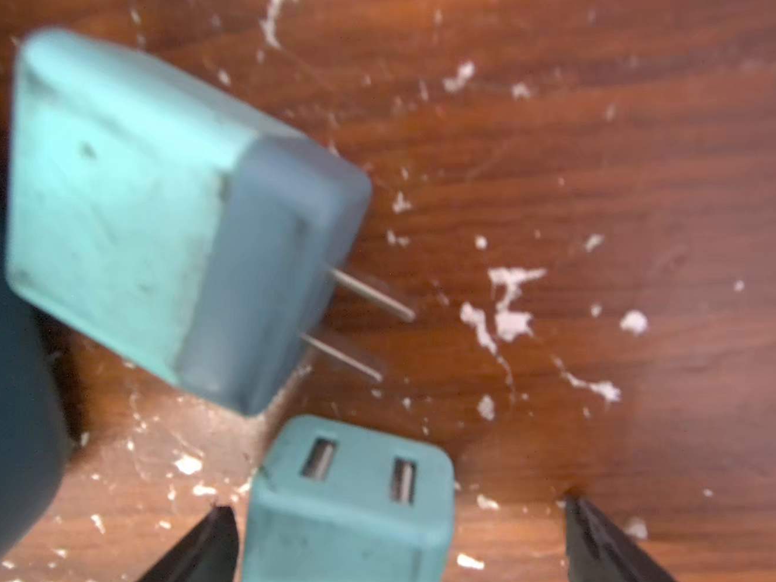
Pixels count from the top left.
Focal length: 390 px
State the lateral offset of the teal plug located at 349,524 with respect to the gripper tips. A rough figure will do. 1 cm left.
